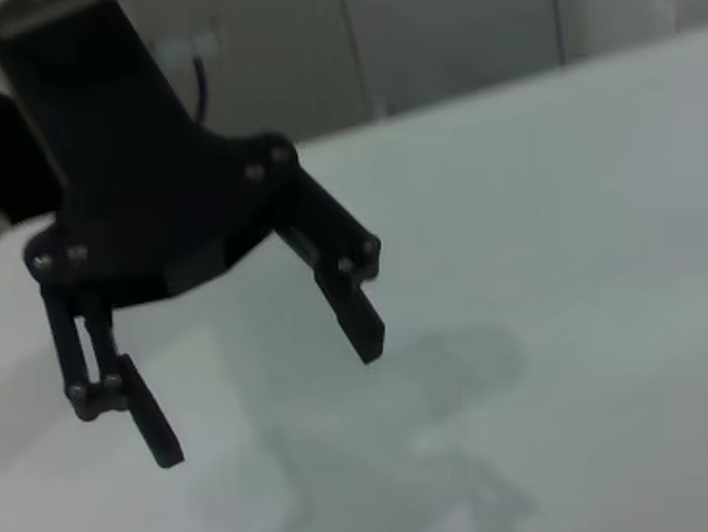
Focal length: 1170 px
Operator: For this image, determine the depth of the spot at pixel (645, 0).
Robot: About 1.341 meters.
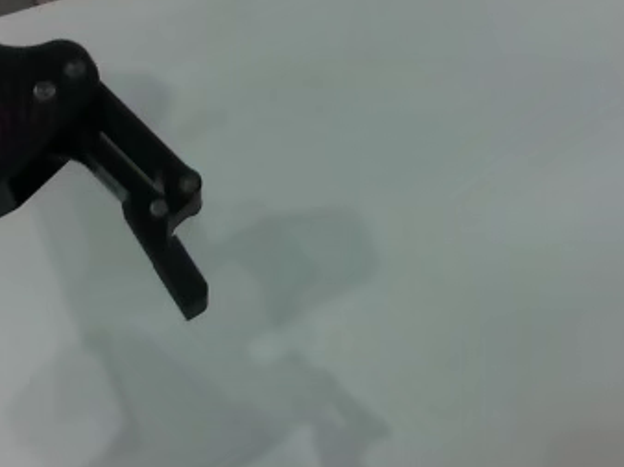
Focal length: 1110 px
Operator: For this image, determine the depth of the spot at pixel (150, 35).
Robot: About 0.616 meters.
